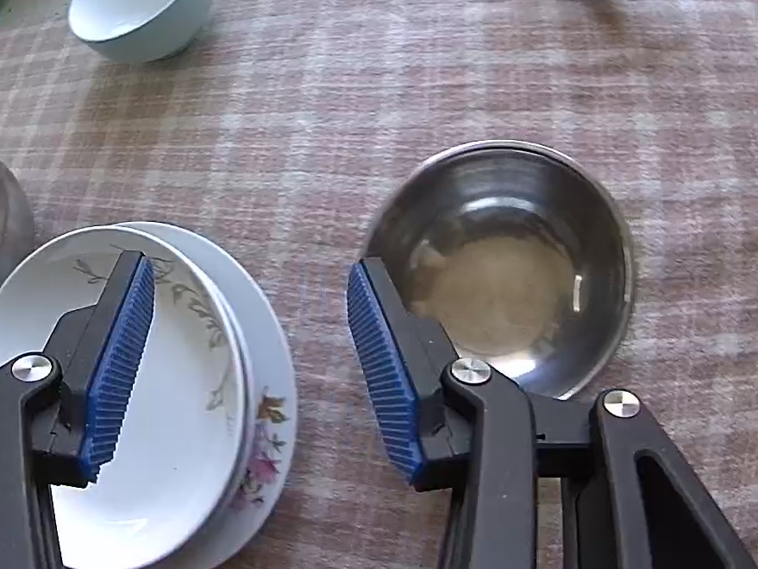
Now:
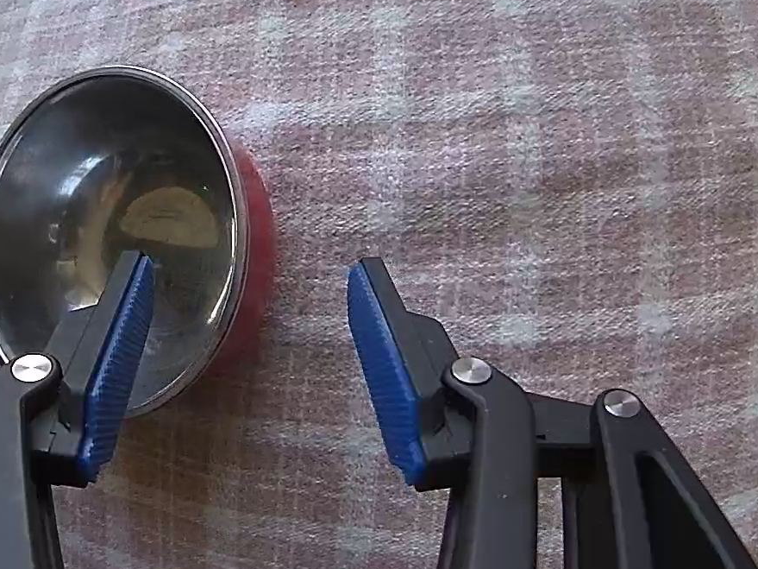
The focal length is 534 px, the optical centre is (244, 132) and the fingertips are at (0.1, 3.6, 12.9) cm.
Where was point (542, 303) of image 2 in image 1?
[741, 326]
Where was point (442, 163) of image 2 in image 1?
[687, 230]
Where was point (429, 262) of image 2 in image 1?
[677, 300]
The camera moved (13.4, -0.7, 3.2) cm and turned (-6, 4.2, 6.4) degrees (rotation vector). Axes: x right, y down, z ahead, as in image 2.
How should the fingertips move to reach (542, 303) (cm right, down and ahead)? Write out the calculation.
Match in image 1: (741, 326)
Lens distortion: too large to triangulate
Depth ≈ 14.6 cm
Right of the camera ≈ 9.6 cm
Down from the camera ≈ 5.5 cm
From the fingertips = (right, down, depth) − fingertips = (9.6, 5.5, 14.6) − (0.1, 3.6, 12.9) = (9.5, 1.9, 1.7) cm
Would closing now pinch that exact spot? no
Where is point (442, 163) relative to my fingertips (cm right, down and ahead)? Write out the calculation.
Match in image 1: (687, 230)
Lens distortion: too large to triangulate
Depth ≈ 17.3 cm
Right of the camera ≈ 6.7 cm
Down from the camera ≈ 1.1 cm
From the fingertips = (right, down, depth) − fingertips = (6.7, 1.1, 17.3) − (0.1, 3.6, 12.9) = (6.6, -2.5, 4.4) cm
Would closing now pinch that exact spot? no
